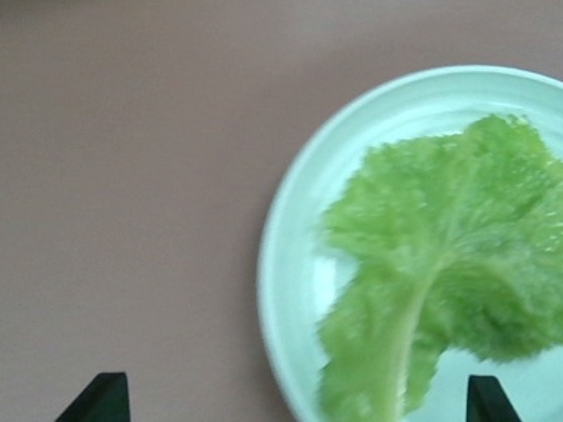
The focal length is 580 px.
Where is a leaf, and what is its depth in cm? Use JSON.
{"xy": [470, 259], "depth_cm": 24.6}
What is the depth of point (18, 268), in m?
0.257
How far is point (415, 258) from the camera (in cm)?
24.7
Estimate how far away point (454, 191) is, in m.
0.260
